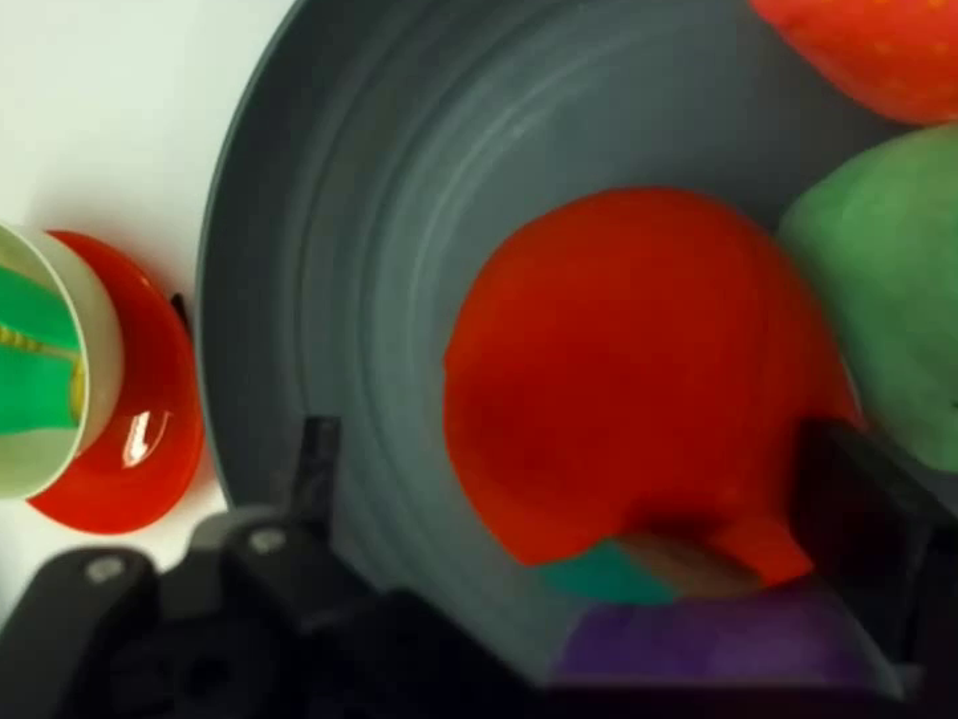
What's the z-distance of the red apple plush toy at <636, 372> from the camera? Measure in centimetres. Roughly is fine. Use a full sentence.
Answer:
The red apple plush toy at <636, 372> sits 16 centimetres from the camera.
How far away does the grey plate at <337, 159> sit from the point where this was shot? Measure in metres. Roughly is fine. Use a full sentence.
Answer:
The camera is separated from the grey plate at <337, 159> by 0.25 metres.
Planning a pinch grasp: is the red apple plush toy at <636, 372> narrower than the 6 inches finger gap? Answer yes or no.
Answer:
Yes.
